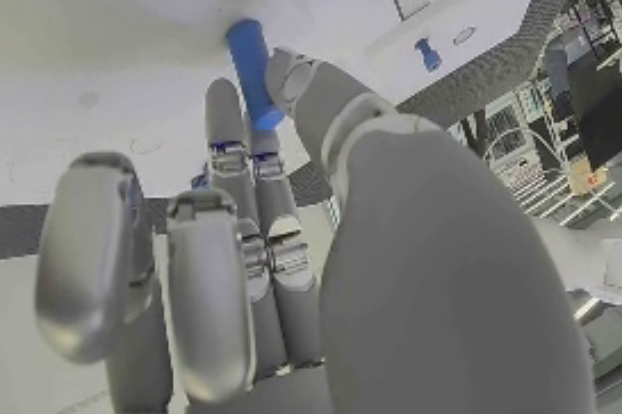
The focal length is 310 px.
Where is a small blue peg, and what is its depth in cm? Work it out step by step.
Pixel: (251, 73)
Edges: (239, 20), (270, 127)
Size in pixels = √((270 − 239)² + (127 − 20)²) = 111 px
Physical size ≈ 4.4 cm
Depth = focal length × physical size / size in pixels = 310 × 4.4 / 111 = 12.3 cm
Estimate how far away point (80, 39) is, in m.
0.094
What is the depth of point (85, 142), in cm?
15.0
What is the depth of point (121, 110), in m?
0.146
